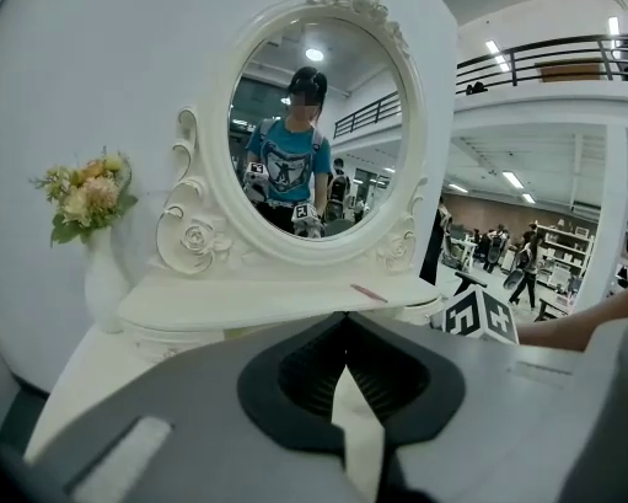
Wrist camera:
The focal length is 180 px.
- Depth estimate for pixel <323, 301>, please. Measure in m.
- approximately 0.384 meters
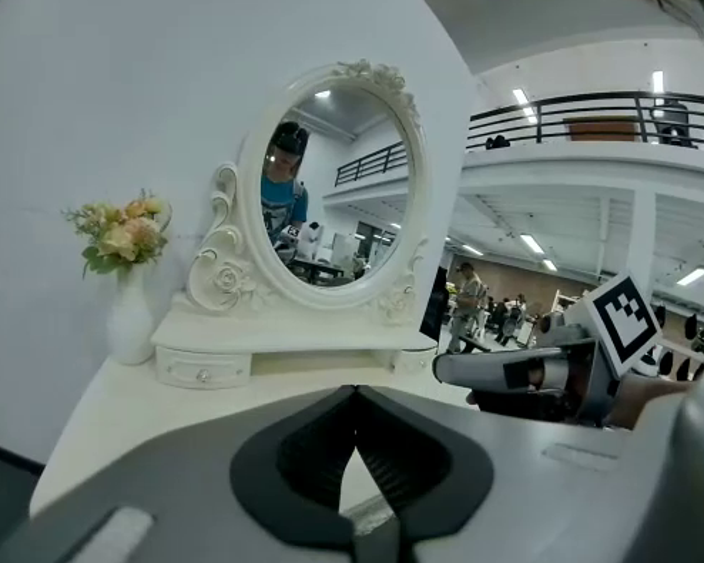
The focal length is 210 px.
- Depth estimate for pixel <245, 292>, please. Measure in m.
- approximately 0.459 meters
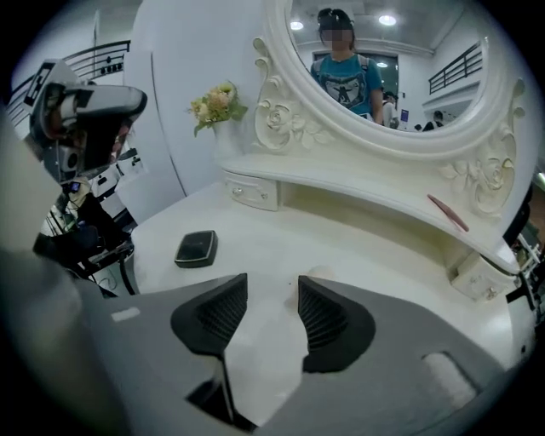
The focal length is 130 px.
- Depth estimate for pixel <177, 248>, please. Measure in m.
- approximately 0.210 meters
